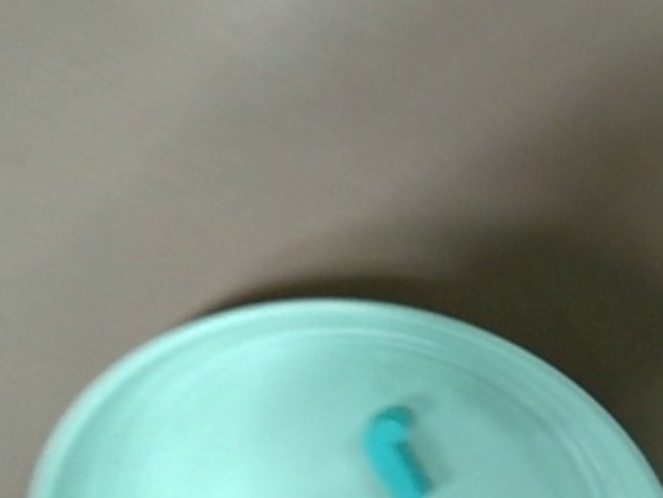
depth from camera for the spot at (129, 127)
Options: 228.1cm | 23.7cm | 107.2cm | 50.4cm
23.7cm
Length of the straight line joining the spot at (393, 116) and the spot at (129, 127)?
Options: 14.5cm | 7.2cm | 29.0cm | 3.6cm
7.2cm
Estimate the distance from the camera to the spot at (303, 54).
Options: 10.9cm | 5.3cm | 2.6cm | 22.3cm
22.3cm
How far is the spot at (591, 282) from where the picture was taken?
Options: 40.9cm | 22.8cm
22.8cm
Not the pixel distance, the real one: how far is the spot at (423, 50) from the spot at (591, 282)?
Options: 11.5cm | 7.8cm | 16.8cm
7.8cm
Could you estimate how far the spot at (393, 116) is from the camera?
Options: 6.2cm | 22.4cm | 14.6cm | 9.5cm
22.4cm
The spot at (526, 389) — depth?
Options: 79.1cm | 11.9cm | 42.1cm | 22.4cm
22.4cm
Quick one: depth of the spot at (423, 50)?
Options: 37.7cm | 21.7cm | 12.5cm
21.7cm
